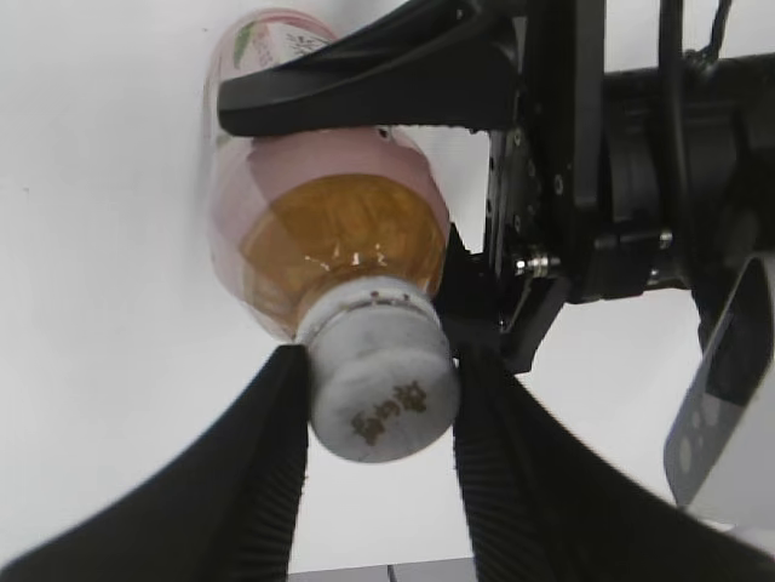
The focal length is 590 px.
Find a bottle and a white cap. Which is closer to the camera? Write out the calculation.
Bottle: at (329, 221), depth ≈ 13.7 cm
White cap: at (385, 388), depth ≈ 10.7 cm
Compare the depths: 10.7 < 13.7
Answer: white cap
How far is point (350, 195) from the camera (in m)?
0.139
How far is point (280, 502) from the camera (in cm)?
9.4
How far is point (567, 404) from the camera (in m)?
0.504
